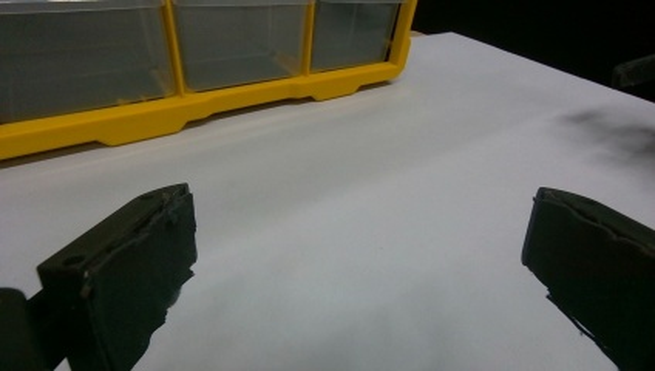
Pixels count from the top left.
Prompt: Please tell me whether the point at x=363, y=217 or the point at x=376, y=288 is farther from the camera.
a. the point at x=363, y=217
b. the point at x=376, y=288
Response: a

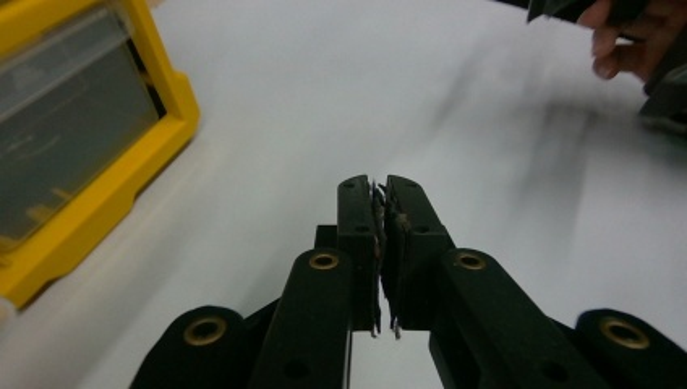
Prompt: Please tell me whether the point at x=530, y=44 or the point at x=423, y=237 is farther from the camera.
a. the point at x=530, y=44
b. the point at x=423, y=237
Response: a

